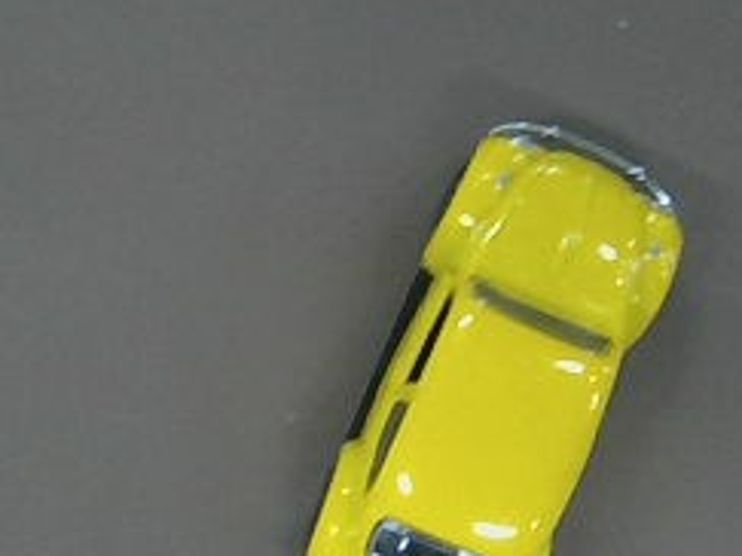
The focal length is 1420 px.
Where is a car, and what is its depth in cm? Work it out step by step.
Pixel: (554, 245)
Edges: (380, 359), (590, 449)
Size in the image = sqrt((590 - 380)**2 + (449 - 359)**2) = 228 px
Actual size ~ 4.6 cm
Depth = focal length * actual size / size in the image = 1420 * 4.6 / 228 = 28.6 cm
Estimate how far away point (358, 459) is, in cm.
28.1
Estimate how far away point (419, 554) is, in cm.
26.8
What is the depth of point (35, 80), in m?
0.294
